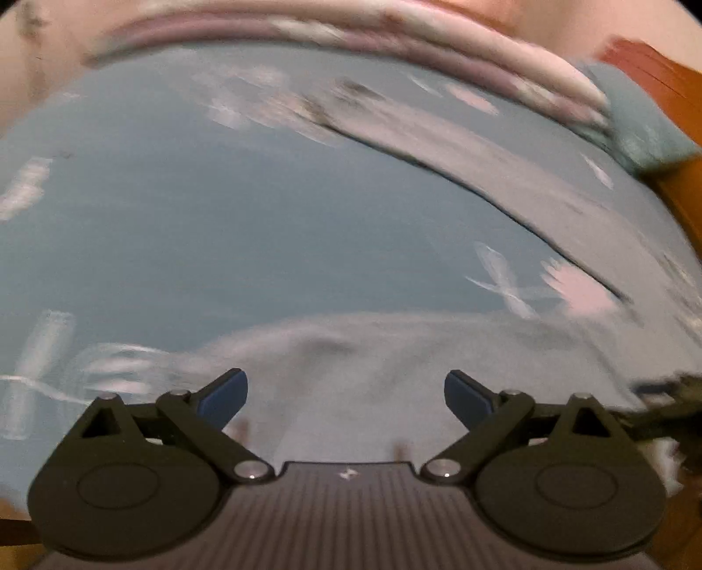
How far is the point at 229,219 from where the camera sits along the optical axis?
0.866ft

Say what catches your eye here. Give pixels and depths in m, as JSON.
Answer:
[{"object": "folded pink-and-mauve floral quilt", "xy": [395, 32], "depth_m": 0.692}]

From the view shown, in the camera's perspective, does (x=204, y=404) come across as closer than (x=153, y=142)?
Yes

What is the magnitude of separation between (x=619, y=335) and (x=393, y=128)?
1.324 feet

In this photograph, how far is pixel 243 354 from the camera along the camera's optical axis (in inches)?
7.84

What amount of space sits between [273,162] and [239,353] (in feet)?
0.713

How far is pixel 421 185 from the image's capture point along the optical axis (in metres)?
0.350

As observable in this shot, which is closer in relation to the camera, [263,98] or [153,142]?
[153,142]

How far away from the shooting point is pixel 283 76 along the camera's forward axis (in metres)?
0.479

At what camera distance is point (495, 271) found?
296mm

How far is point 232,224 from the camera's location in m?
0.262

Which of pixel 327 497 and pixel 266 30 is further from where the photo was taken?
pixel 266 30

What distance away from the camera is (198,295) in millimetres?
217

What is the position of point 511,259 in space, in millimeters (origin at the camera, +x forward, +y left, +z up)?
(313, -168, 36)

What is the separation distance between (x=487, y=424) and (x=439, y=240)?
0.249 meters

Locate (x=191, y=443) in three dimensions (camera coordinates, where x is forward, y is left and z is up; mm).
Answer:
(66, 38, -36)

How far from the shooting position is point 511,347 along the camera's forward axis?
245 mm

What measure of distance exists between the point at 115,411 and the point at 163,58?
81.7 centimetres
